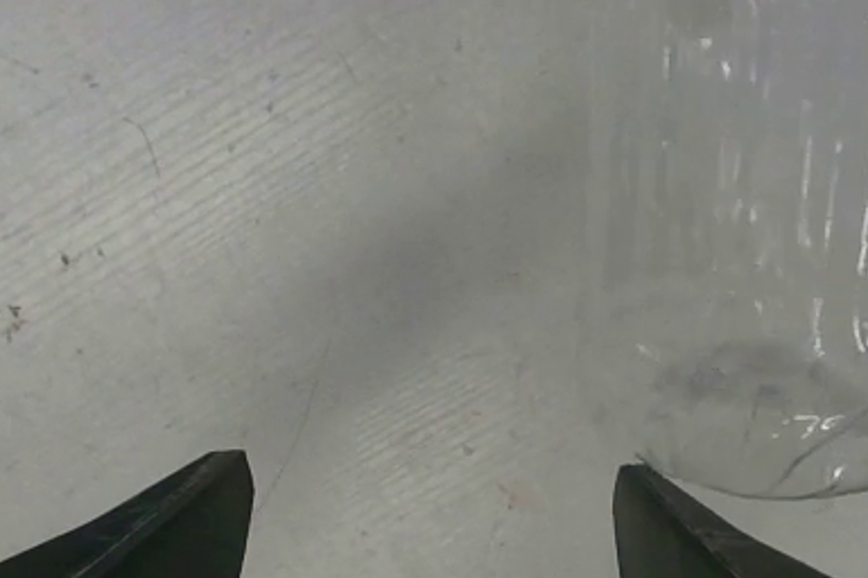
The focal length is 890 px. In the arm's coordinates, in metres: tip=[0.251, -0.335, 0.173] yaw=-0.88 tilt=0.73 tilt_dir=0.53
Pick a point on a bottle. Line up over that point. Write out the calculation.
Bottle: at (828, 7)
Where the gripper would land: (386, 354)
Offset right in the image ≈ 0.147 m
Offset up in the image ≈ 0.116 m
Image right, in the arm's axes = (cos(yaw), sin(yaw)) = (cos(-0.88), sin(-0.88)) = (0.637, -0.771)
Image up, in the arm's axes = (-sin(yaw), cos(yaw)) = (0.771, 0.637)
Move = offset right · image right + offset up · image up = 0.147 · (0.637, -0.771) + 0.116 · (0.771, 0.637) = (0.183, -0.039) m
Goal = tip + move = (0.251, -0.335) + (0.183, -0.039) = (0.434, -0.374) m
Length of the move = √(0.183² + (-0.039)²) = 0.187 m
Already lined up (within 0.02 m)? 0.187 ≥ 0.02, so no
